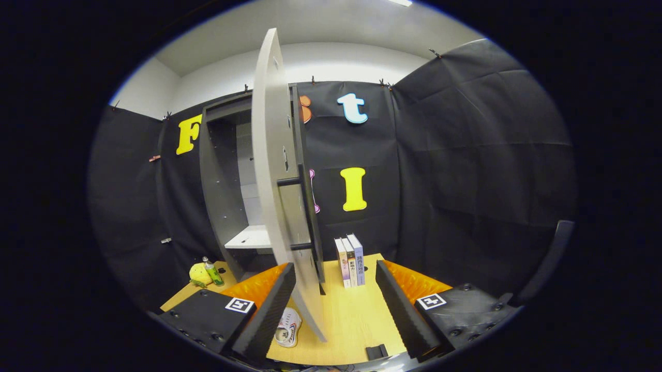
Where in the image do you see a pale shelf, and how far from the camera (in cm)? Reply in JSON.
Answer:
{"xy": [253, 237], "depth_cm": 57.8}

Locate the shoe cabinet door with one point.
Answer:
(274,170)

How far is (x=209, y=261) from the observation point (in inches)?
22.91

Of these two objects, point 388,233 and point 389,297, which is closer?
point 389,297

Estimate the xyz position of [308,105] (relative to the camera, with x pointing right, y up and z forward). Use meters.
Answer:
(-0.166, 0.607, 0.894)

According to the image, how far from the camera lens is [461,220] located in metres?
0.66

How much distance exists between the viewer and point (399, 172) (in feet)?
3.37

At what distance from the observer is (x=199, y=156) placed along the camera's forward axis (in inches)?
17.92

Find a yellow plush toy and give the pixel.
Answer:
(198, 273)

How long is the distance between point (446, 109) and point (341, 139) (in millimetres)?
633

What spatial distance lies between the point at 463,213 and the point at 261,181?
85.1 centimetres

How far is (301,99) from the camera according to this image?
882mm

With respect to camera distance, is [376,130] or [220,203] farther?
[376,130]

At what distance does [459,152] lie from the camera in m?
0.62

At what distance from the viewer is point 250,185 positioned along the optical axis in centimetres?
74.6

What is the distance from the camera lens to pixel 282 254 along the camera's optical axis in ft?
0.60

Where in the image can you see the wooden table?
(351, 320)

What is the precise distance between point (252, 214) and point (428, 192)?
949mm

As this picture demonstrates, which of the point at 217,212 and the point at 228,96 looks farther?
the point at 228,96

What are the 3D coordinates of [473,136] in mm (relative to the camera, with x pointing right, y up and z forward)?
(609, 285, 524)

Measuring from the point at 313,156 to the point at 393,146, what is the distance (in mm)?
507
